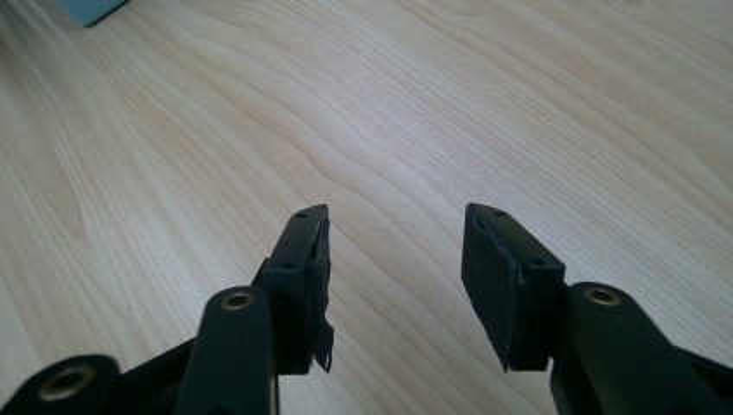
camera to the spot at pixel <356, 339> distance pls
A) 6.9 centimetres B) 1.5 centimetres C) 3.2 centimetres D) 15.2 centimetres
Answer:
D) 15.2 centimetres
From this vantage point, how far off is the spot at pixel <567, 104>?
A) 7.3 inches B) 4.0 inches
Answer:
A) 7.3 inches
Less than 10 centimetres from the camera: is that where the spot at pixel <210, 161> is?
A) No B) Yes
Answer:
A) No
